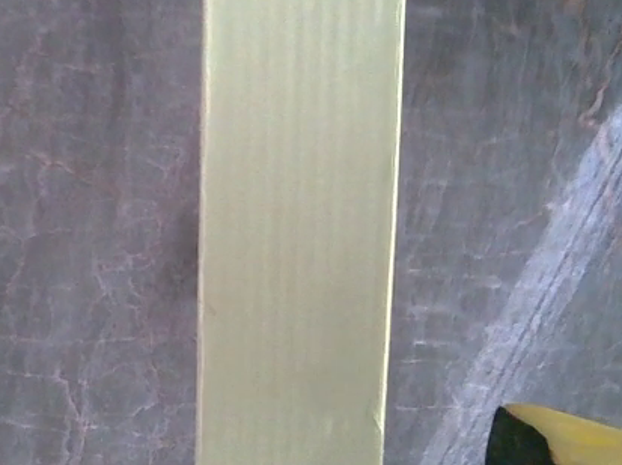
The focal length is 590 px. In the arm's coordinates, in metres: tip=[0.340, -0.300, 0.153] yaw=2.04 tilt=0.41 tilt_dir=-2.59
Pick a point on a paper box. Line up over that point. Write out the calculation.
Paper box: pixel (298, 230)
Going straight down, the gripper lands at: (243, 368)
Gap right in the picture ≈ 0.012 m
Gap up in the picture ≈ 0.030 m
Picture right, in the arm's axes = (cos(yaw), sin(yaw)) = (cos(2.04), sin(2.04)) = (-0.452, 0.892)
Picture up, in the arm's axes = (-sin(yaw), cos(yaw)) = (-0.892, -0.452)
Move = gap right × picture right + gap up × picture up = 0.012 × (-0.452, 0.892) + 0.030 × (-0.892, -0.452) = (-0.032, -0.003) m
Target = tip + move = (0.340, -0.300) + (-0.032, -0.003) = (0.308, -0.303) m
Distance to move = √((-0.032)² + (-0.003)²) = 0.032 m
Lined up before the move (within 0.02 m)? 0.032 ≥ 0.02, so no
